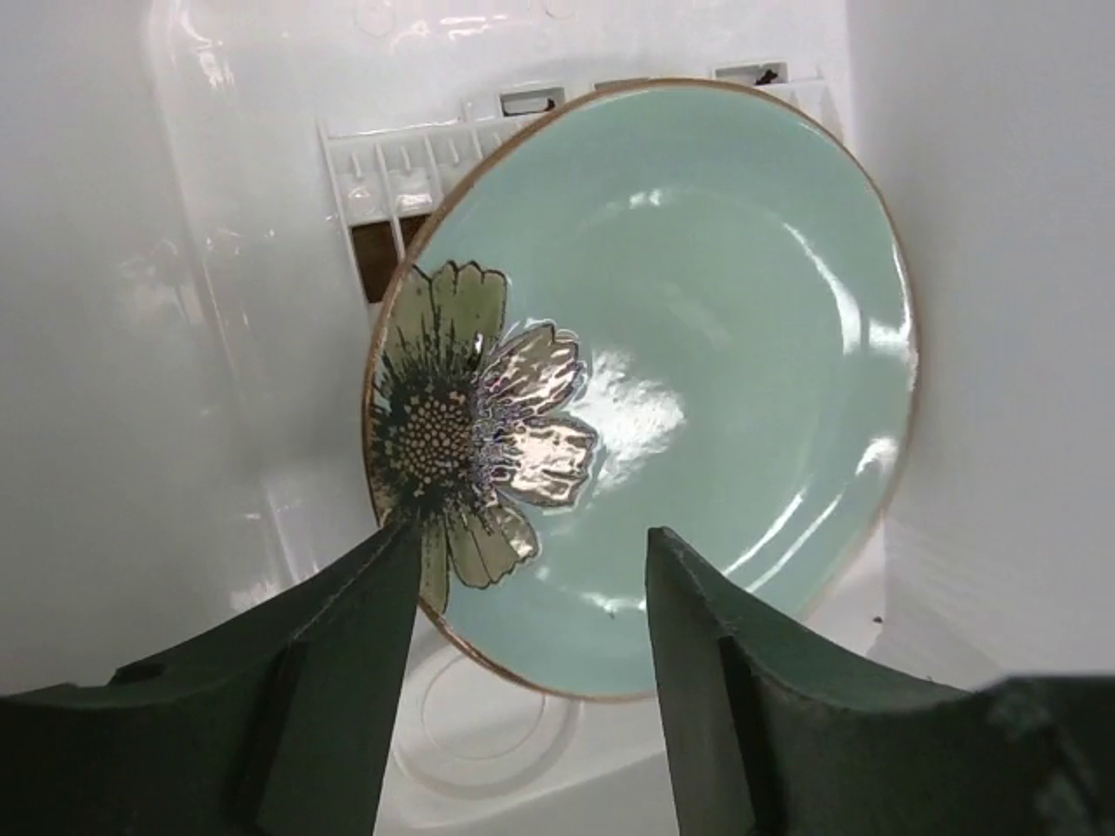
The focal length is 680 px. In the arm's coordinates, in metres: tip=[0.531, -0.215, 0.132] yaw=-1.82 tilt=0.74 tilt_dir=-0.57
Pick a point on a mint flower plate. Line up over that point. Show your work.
Mint flower plate: pixel (645, 326)
Going straight down, the gripper lands at: (477, 465)
Error right in the picture: about 0.060 m
Error up in the picture: about 0.044 m
Picture right, in the arm's axes = (cos(yaw), sin(yaw)) = (cos(-1.82), sin(-1.82)) = (-0.247, -0.969)
Picture up, in the arm's axes = (-sin(yaw), cos(yaw)) = (0.969, -0.247)
Move = error right * picture right + error up * picture up = 0.060 * (-0.247, -0.969) + 0.044 * (0.969, -0.247) = (0.028, -0.069) m
New position = tip + move = (0.531, -0.215) + (0.028, -0.069) = (0.559, -0.284) m
Length of the move = sqrt(0.028^2 + (-0.069)^2) = 0.074 m
Lined up before moving (within 0.02 m)? 0.074 >= 0.02, so no
